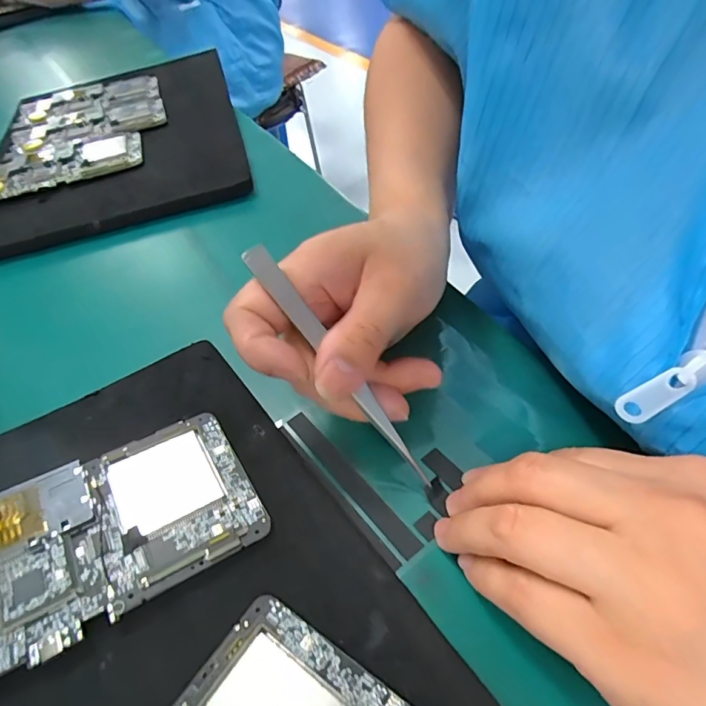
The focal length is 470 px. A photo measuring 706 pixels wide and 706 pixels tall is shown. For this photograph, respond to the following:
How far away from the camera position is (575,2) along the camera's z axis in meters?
0.189

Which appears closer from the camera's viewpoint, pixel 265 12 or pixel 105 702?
pixel 105 702

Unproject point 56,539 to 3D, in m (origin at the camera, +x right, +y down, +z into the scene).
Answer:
(-0.119, 0.075, 0.176)

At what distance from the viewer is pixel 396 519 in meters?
0.201

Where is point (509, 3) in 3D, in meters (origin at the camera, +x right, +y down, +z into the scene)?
(0.062, -0.139, 0.200)

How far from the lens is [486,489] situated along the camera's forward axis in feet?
0.564

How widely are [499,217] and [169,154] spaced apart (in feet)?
1.032

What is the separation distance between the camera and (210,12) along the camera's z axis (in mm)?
924

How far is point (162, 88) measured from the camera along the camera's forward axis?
1.734ft

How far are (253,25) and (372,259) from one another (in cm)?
102.0

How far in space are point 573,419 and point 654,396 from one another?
0.219 ft

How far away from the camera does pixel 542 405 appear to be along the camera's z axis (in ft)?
0.757

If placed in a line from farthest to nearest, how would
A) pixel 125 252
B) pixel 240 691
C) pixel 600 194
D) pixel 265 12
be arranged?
pixel 265 12, pixel 125 252, pixel 600 194, pixel 240 691

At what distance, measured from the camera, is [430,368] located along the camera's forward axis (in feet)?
0.687

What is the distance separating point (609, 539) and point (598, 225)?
127 millimetres

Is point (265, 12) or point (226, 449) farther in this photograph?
point (265, 12)

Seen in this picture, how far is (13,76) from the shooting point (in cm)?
70.4

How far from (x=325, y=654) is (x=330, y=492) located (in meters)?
0.067

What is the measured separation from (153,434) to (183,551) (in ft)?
0.201

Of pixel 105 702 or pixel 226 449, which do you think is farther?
pixel 226 449

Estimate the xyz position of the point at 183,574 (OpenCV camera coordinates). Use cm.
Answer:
(-6.5, 8.6, 17.1)

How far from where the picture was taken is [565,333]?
207mm

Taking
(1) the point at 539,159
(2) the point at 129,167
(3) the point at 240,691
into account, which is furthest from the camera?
(2) the point at 129,167
